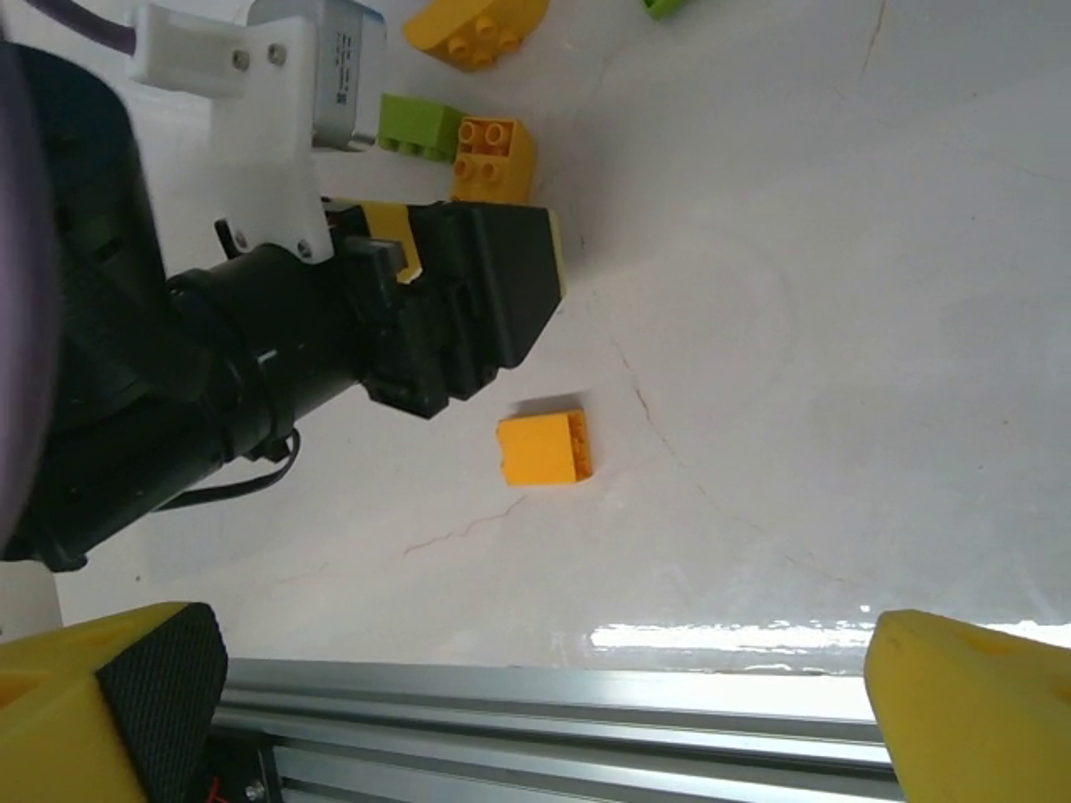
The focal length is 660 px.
the orange lego width across (centimetres) = 4.3
the aluminium rail depth value (centimetres) = 33.1
